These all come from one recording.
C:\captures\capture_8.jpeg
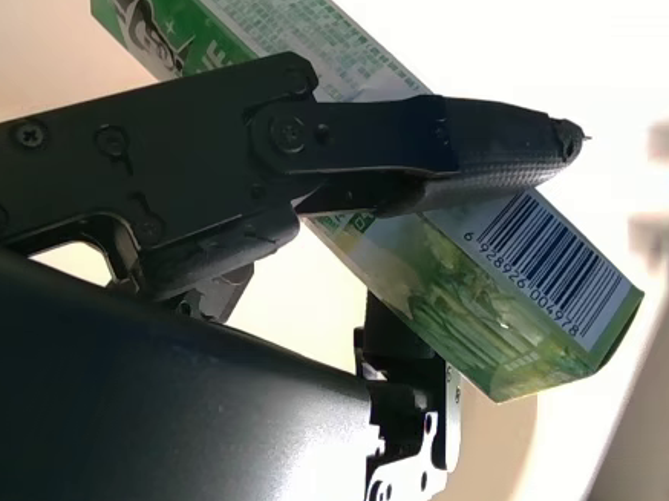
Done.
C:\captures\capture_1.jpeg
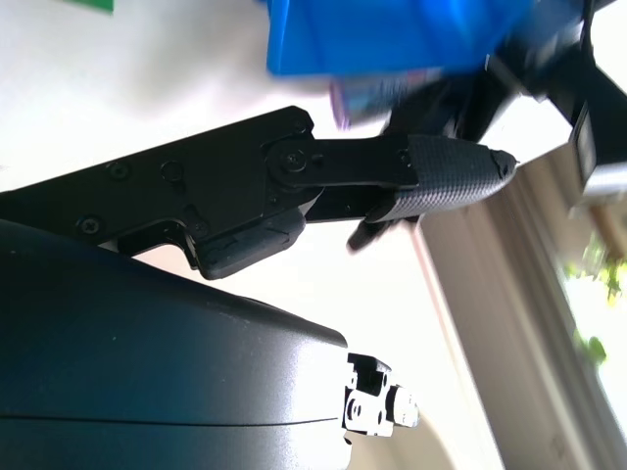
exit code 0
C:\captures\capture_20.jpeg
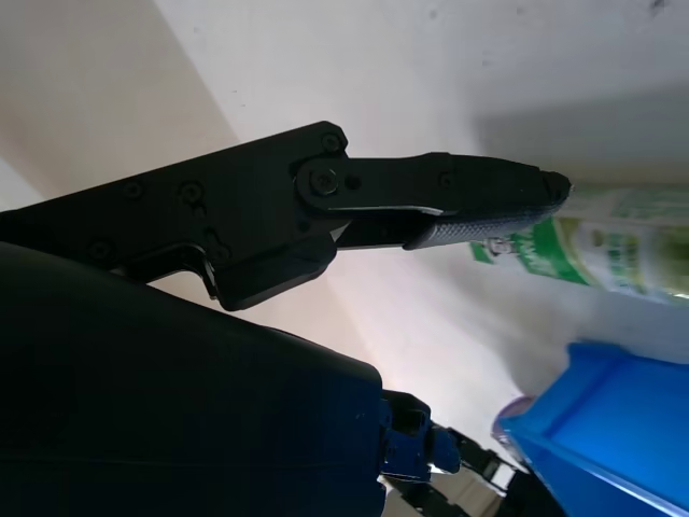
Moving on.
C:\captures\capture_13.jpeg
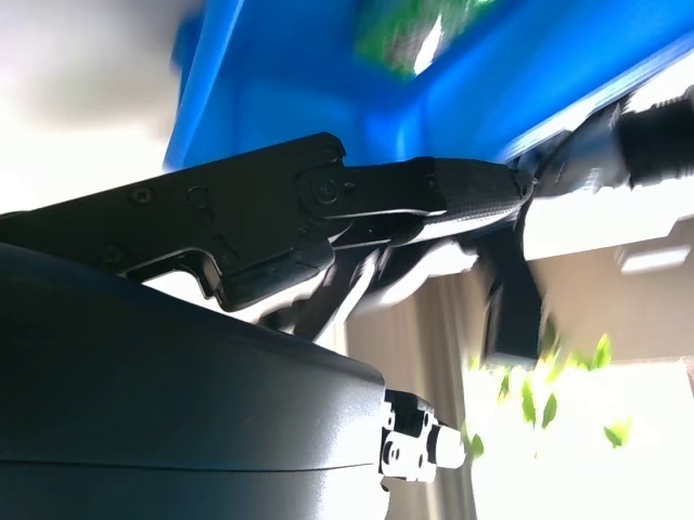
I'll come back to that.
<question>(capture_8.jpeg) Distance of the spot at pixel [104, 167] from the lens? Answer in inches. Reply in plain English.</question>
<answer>About 3.1 inches from the camera.</answer>
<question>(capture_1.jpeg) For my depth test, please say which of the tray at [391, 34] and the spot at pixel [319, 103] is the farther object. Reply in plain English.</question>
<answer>Probably the spot at pixel [319, 103].</answer>
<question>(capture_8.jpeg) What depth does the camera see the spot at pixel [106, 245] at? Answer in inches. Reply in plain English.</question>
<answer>3.3 inches from the camera.</answer>
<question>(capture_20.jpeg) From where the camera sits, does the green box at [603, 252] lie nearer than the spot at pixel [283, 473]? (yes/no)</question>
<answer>no</answer>
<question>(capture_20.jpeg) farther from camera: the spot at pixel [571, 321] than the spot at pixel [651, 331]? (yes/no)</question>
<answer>yes</answer>
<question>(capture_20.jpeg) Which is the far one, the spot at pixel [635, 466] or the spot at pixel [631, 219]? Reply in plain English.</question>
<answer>The spot at pixel [635, 466], it's more distant.</answer>
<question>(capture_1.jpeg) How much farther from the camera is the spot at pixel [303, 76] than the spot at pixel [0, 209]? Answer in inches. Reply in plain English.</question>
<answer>7.6 inches.</answer>
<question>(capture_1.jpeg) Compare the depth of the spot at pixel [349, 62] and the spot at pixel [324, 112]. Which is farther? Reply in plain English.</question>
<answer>The spot at pixel [324, 112], it's more distant.</answer>
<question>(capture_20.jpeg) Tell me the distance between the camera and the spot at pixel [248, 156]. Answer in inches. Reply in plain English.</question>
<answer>I'd say 3.2 inches.</answer>
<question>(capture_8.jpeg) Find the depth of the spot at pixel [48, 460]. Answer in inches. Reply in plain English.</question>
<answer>2.2 inches from the camera.</answer>
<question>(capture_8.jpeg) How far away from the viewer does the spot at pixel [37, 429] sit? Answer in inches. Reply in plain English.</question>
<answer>Somewhere near 2.2 inches.</answer>
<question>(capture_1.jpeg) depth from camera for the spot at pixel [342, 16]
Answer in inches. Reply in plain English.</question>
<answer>Close to 11.1 inches.</answer>
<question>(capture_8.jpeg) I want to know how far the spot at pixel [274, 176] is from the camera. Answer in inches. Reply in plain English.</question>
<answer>I'd say 3.4 inches.</answer>
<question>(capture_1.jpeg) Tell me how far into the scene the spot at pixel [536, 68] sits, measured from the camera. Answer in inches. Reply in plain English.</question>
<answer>The depth is 11.4 inches.</answer>
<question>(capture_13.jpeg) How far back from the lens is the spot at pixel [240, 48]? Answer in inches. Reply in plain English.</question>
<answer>The camera is 9.9 inches from the spot at pixel [240, 48].</answer>
